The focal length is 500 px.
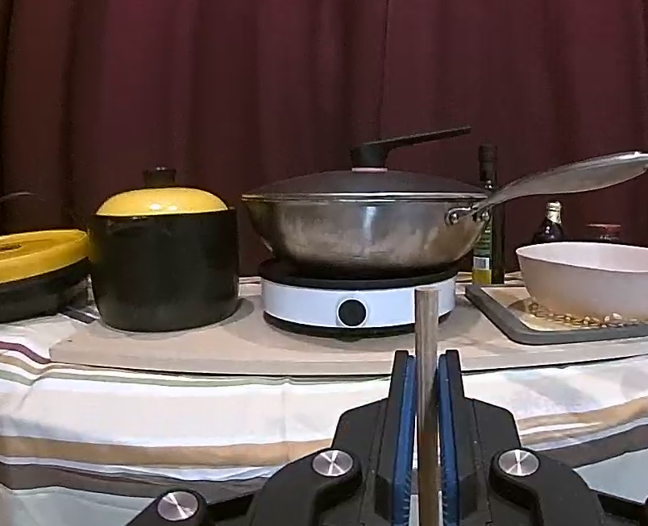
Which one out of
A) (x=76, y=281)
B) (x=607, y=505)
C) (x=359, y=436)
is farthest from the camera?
(x=76, y=281)

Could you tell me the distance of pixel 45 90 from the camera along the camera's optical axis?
0.90m

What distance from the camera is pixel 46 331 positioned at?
0.58 m

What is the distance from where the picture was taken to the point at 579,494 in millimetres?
65

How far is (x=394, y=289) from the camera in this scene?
1.772 feet

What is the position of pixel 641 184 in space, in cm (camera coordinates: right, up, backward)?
(67.1, 16.7, -89.4)

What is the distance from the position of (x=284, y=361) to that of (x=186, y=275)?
0.19 meters

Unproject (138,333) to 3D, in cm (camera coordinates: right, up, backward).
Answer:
(-24.0, -9.0, -60.1)

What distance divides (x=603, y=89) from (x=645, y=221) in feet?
1.01

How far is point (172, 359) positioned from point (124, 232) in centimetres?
17.0

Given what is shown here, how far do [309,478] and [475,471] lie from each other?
0.095 feet

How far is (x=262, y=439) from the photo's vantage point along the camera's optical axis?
17.43 inches

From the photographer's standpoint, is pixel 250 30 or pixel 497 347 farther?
pixel 250 30

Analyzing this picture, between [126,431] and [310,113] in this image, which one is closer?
[126,431]

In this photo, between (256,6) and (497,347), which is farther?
(256,6)

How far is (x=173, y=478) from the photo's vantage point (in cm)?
44.0

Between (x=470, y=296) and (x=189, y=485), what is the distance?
49.1cm

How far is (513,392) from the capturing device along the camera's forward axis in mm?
461

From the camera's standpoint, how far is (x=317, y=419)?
45.8 centimetres

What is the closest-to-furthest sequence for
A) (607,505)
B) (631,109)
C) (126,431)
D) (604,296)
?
(607,505) → (126,431) → (604,296) → (631,109)

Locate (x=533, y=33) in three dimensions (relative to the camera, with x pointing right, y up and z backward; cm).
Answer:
(40.9, 47.3, -87.1)

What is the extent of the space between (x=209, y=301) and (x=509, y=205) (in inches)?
22.72

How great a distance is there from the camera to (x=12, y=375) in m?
0.50
